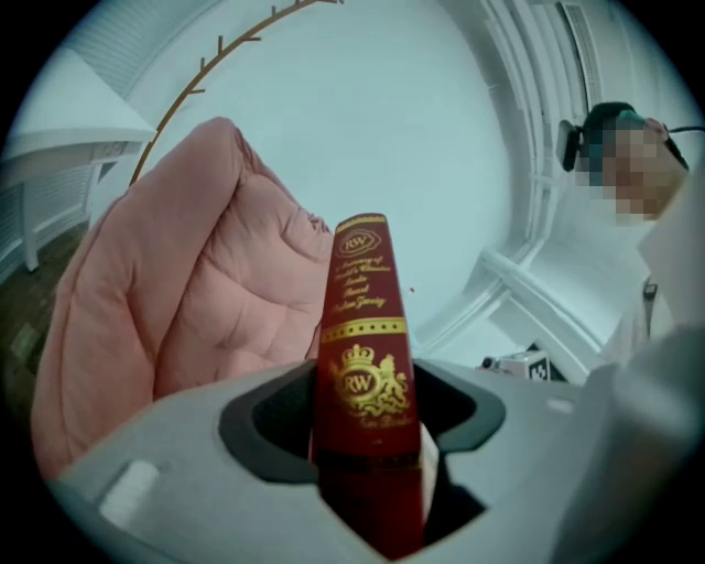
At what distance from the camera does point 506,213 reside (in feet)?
5.28

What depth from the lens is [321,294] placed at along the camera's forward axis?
18.34 inches

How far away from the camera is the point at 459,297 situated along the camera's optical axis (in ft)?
7.49

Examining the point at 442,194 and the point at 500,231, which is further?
the point at 500,231

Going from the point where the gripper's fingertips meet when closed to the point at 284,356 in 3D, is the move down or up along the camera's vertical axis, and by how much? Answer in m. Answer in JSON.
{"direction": "down", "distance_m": 0.149}

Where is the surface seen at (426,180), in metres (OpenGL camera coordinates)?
(0.519, 0.769, -1.070)

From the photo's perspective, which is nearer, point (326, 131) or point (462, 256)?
point (326, 131)

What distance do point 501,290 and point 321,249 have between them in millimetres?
2498

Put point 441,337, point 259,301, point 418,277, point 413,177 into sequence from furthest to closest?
1. point 441,337
2. point 418,277
3. point 413,177
4. point 259,301

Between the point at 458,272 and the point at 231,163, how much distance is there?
2.28 metres

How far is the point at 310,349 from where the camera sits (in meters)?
0.46

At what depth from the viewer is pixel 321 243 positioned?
40.6 cm

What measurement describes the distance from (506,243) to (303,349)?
3004 millimetres

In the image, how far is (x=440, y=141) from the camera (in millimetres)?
908

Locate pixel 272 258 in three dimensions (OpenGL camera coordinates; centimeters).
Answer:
(-18.4, 5.4, -33.6)

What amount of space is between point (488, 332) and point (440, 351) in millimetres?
722

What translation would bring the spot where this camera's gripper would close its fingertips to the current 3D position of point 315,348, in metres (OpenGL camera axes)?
(-0.130, -0.140, -0.350)

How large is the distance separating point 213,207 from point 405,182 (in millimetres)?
1162

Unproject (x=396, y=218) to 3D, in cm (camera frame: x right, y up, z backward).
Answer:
(29.1, 48.4, -118.4)

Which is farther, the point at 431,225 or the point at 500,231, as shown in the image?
the point at 500,231

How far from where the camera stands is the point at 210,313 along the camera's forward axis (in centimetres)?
27.4

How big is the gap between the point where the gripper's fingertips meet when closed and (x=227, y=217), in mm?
343

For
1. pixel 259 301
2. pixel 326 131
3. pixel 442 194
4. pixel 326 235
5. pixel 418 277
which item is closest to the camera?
pixel 259 301

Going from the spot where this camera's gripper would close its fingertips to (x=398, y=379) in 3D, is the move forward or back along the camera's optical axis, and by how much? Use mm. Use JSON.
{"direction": "back", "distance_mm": 30}

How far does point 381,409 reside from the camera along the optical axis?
77 millimetres

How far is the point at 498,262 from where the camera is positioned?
1.68 meters

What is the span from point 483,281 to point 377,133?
7.979 ft
